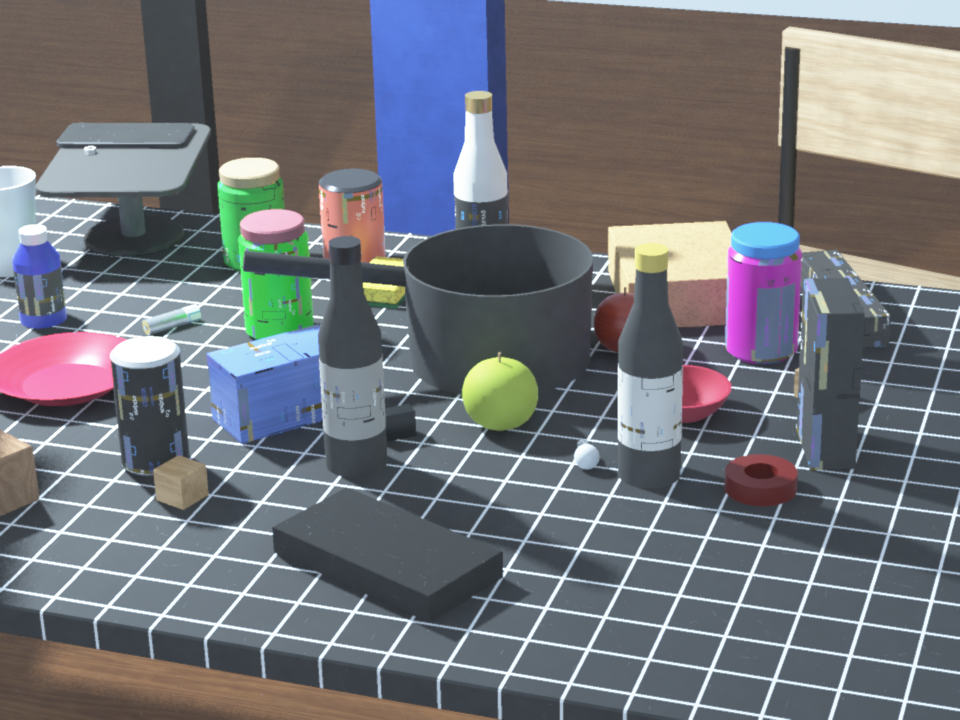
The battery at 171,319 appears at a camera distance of 2.32 meters.
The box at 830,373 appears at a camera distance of 1.95 meters.
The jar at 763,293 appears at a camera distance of 2.17 meters.
